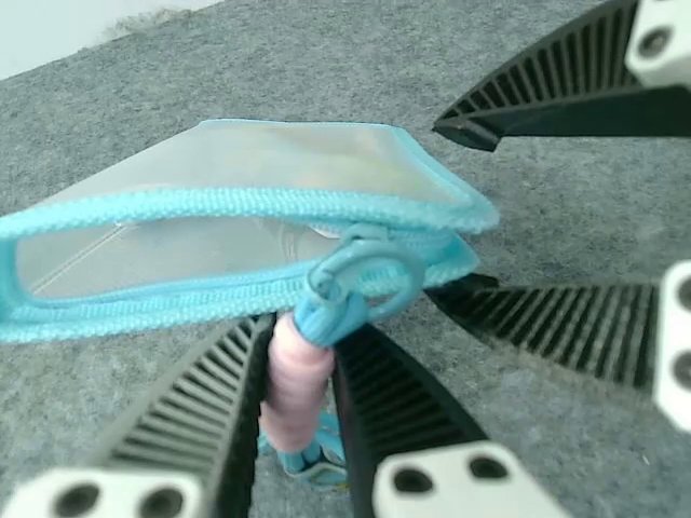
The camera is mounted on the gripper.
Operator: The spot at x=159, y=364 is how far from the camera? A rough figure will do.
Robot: 24 centimetres.
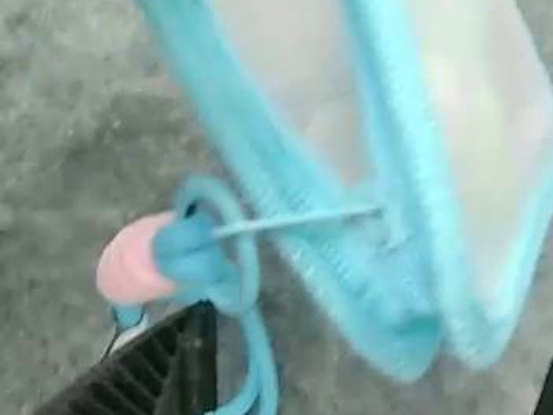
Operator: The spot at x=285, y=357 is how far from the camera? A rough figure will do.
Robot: 23 centimetres.
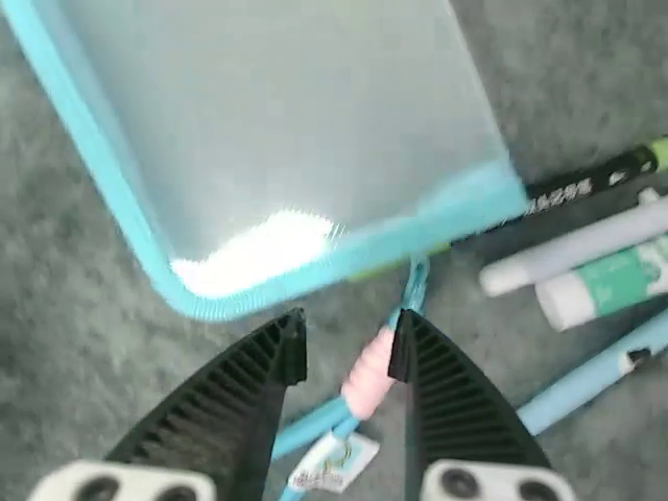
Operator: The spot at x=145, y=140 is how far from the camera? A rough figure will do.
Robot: 18 centimetres.
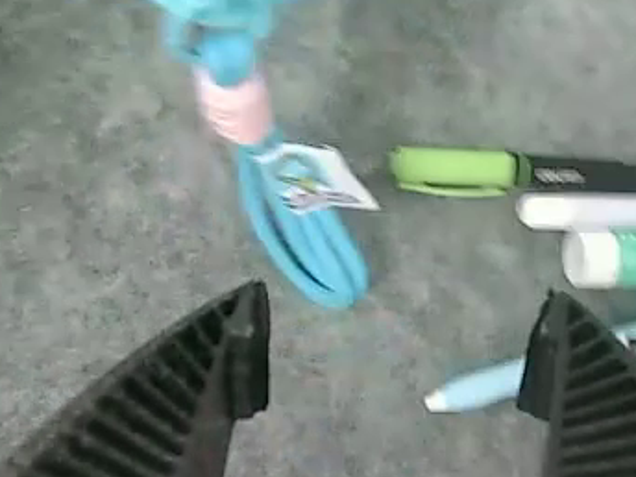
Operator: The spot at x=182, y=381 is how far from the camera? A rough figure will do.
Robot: 11 centimetres.
